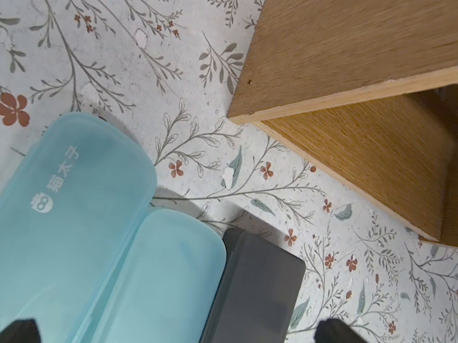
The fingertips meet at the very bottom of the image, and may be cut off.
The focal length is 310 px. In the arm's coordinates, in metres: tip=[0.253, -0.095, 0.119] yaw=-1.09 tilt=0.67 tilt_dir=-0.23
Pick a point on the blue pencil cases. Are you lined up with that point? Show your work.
Blue pencil cases: pixel (71, 232)
Where the gripper would land, going straight down: (104, 252)
Gap right in the image ~ -0.019 m
Gap up in the image ~ 0.013 m
Image right, in the arm's axes = (cos(yaw), sin(yaw)) = (cos(-1.09), sin(-1.09)) = (0.462, -0.887)
Image up, in the arm's axes = (-sin(yaw), cos(yaw)) = (0.887, 0.462)
Move = gap right * image right + gap up * image up = -0.019 * (0.462, -0.887) + 0.013 * (0.887, 0.462) = (0.003, 0.023) m
Target = tip + move = (0.253, -0.095) + (0.003, 0.023) = (0.256, -0.072) m
Length of the move = sqrt(0.003**2 + 0.023**2) = 0.023 m
Lined up (within 0.02 m)? 0.023 >= 0.02, so no
